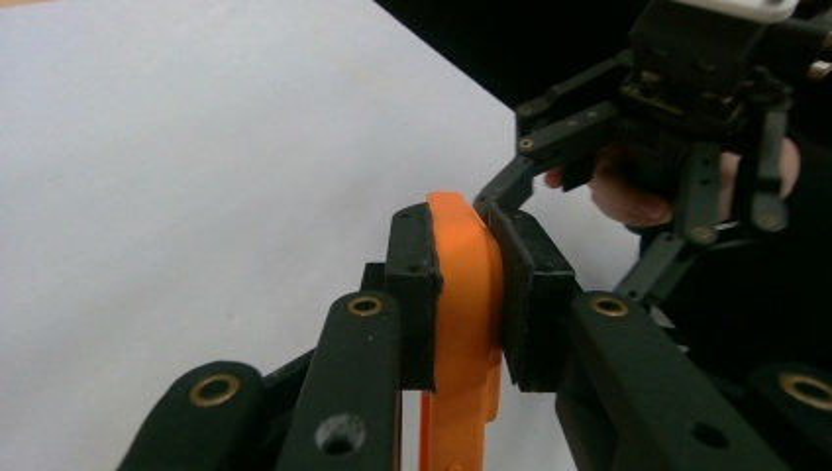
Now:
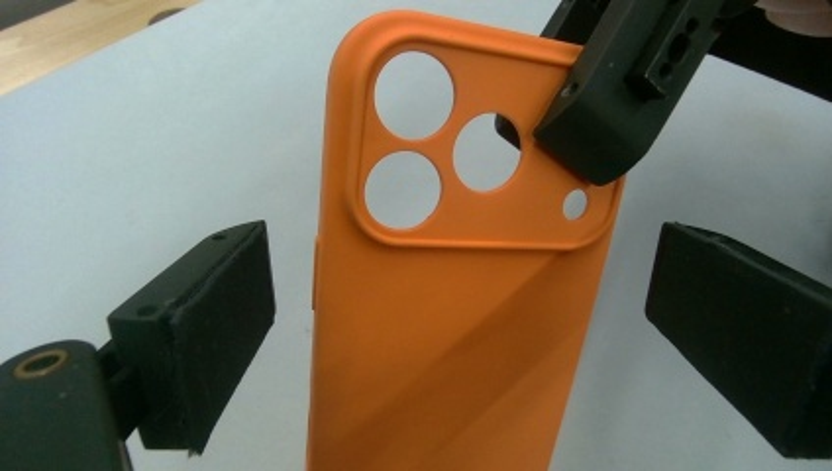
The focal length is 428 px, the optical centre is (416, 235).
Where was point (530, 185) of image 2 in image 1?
moved
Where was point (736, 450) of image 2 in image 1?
[542, 439]
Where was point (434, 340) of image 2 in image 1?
hidden
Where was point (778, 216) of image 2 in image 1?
[592, 280]
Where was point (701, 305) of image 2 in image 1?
on the gripper
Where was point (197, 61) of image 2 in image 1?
[142, 46]
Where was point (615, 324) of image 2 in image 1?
hidden
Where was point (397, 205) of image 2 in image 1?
[319, 220]
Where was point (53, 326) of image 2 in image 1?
out of view
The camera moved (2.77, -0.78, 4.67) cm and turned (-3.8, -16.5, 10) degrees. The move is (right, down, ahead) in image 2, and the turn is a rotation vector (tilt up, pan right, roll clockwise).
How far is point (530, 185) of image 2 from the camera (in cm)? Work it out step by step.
In image 1: it moved, so can't triangulate
Estimated depth: about 8.6 cm
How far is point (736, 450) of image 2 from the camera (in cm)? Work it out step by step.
In image 1: (542, 439)
Lens distortion: small
Corrected for the turn = (542, 439) rotated by (3.8, 16.5, -10) degrees = (724, 394)
Parallax in y = 394 - 450 = -56 px
Pixels from centre = 394 - 235 = 159 px
Depth = (focal length * move down - pixels from centre * move ahead) / parallax = (428 * (-0.78) - 159 * 4.67) / (-56) = (-333.84 - 742.53) / (-56) = -1076.37 / (-56) = 19.2 cm
